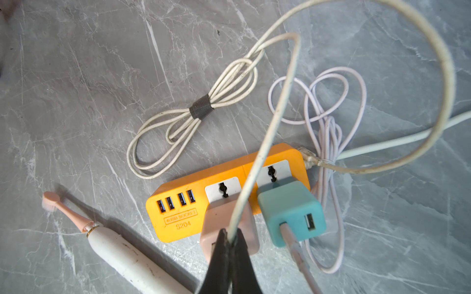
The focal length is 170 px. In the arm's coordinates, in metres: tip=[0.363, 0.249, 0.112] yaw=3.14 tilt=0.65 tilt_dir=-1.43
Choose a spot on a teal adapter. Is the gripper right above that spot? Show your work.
Teal adapter: at (290, 211)
Spot straight below the gripper: (240, 206)
Error right in the image ≈ 0.040 m
Error up in the image ≈ 0.010 m (measured in the arm's xy plane; from this camera angle, the point appears below the landing spot)
Image right, in the arm's axes = (cos(yaw), sin(yaw)) = (cos(3.14), sin(3.14)) = (-1.000, 0.002)
Image up, in the arm's axes = (-sin(yaw), cos(yaw)) = (-0.002, -1.000)
Move = error right × image right + error up × image up = 0.040 × (-1.000, 0.002) + 0.010 × (-0.002, -1.000) = (-0.040, -0.010) m
New position = tip + move = (0.363, 0.249) + (-0.040, -0.010) = (0.323, 0.239) m
Length of the move = √((-0.040)² + (-0.010)²) = 0.041 m
Lined up (within 0.02 m)? 0.041 ≥ 0.02, so no
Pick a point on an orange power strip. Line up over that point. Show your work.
Orange power strip: at (183, 215)
Spot straight below the gripper: (240, 206)
Error right in the image ≈ -0.055 m
Error up in the image ≈ -0.004 m
Image right, in the arm's axes = (cos(yaw), sin(yaw)) = (cos(3.14), sin(3.14)) = (-1.000, 0.002)
Image up, in the arm's axes = (-sin(yaw), cos(yaw)) = (-0.002, -1.000)
Move = error right × image right + error up × image up = -0.055 × (-1.000, 0.002) + (-0.004) × (-0.002, -1.000) = (0.055, 0.004) m
New position = tip + move = (0.363, 0.249) + (0.055, 0.004) = (0.418, 0.253) m
Length of the move = √(0.055² + 0.004²) = 0.055 m
Lined up already (within 0.02 m)? 0.055 ≥ 0.02, so no
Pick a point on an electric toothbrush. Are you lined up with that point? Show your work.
Electric toothbrush: at (122, 256)
Spot straight below the gripper: (240, 206)
Error right in the image ≈ -0.128 m
Error up in the image ≈ -0.049 m
Image right, in the arm's axes = (cos(yaw), sin(yaw)) = (cos(3.14), sin(3.14)) = (-1.000, 0.002)
Image up, in the arm's axes = (-sin(yaw), cos(yaw)) = (-0.002, -1.000)
Move = error right × image right + error up × image up = -0.128 × (-1.000, 0.002) + (-0.049) × (-0.002, -1.000) = (0.128, 0.049) m
New position = tip + move = (0.363, 0.249) + (0.128, 0.049) = (0.491, 0.298) m
Length of the move = √(0.128² + 0.049²) = 0.137 m
Lined up (within 0.02 m)? 0.137 ≥ 0.02, so no
